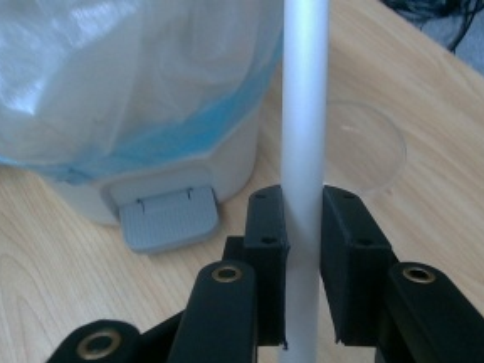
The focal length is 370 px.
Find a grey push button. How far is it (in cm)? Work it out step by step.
Position in the image: (170, 220)
Endpoints: (124, 230), (216, 211)
Span in pixels = sqrt((216 - 124)^2 + (230 - 211)^2) = 94 px
Physical span ≈ 6.5 cm
Distance = focal length * physical span / span in pixels = 370 * 6.5 / 94 = 25.6 cm
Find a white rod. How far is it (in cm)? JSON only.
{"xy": [298, 46], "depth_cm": 9.3}
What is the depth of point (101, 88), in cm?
13.4
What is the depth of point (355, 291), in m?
0.078
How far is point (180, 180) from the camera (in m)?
0.259
